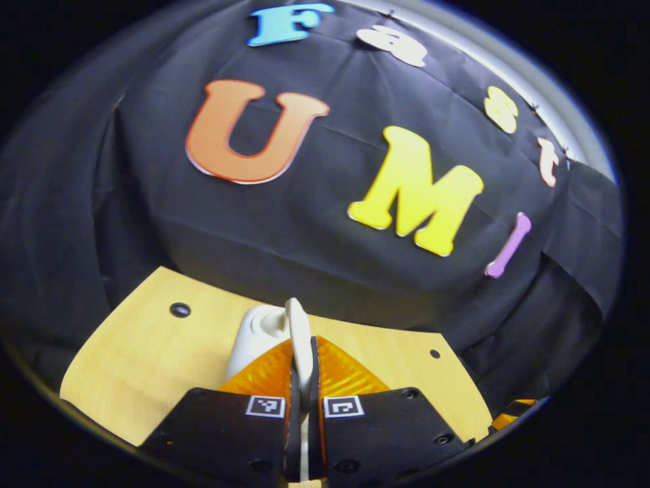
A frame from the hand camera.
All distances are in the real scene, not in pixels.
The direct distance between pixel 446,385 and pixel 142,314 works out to 83.8 centimeters.
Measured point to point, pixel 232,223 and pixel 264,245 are 9.4 centimeters apart.
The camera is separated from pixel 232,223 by 44.8 centimeters.
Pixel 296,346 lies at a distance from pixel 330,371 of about 2.6 centimeters.
